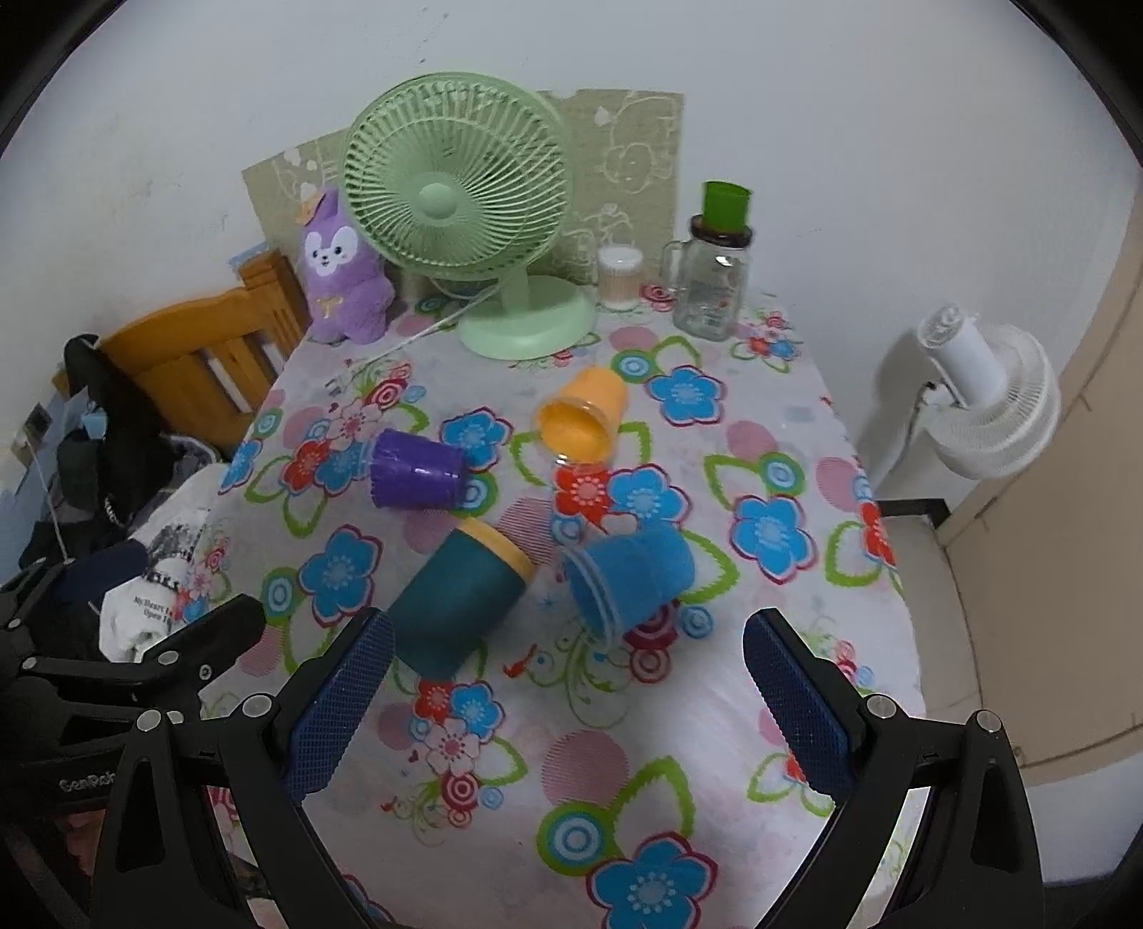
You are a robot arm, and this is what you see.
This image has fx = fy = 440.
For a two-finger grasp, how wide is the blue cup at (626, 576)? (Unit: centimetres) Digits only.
6.1
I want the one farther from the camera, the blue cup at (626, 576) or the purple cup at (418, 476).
purple cup
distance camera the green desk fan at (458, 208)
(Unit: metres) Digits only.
0.301
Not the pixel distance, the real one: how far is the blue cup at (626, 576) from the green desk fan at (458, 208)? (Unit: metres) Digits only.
0.313
